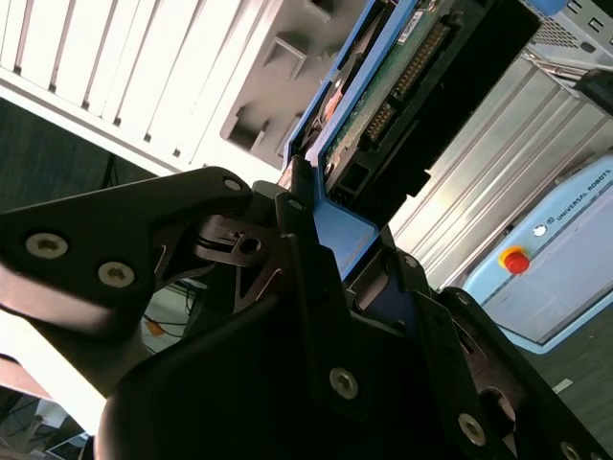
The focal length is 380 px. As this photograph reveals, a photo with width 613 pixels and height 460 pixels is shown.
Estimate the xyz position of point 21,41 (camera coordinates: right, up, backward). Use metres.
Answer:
(-0.321, 0.210, -0.425)

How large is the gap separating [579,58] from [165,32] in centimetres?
40.8

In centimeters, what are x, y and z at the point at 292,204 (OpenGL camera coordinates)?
(-0.4, 0.7, -11.7)

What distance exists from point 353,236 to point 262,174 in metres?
0.380

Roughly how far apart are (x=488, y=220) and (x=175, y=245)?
0.521m

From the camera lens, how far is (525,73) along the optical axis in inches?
17.05

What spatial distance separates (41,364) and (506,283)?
1.908ft

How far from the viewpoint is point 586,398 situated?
202.1 centimetres

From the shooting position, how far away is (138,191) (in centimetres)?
9.2

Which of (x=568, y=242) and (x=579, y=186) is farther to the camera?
(x=568, y=242)

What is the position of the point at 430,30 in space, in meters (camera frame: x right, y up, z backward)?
(0.038, 0.060, -0.114)

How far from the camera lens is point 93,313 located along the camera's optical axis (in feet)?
0.215

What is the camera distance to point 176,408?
5.7 centimetres

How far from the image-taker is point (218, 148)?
0.485m

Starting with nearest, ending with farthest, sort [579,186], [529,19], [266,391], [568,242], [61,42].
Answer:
[266,391] → [529,19] → [61,42] → [579,186] → [568,242]

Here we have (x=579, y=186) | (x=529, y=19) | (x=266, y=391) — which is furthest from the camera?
(x=579, y=186)

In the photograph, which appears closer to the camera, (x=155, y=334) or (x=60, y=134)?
(x=60, y=134)

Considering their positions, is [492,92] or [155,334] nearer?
[492,92]

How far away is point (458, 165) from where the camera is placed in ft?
1.612

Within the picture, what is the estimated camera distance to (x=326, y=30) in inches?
16.17

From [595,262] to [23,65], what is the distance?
0.784 m

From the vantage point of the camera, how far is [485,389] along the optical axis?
0.349ft

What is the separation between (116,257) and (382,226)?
0.093 meters
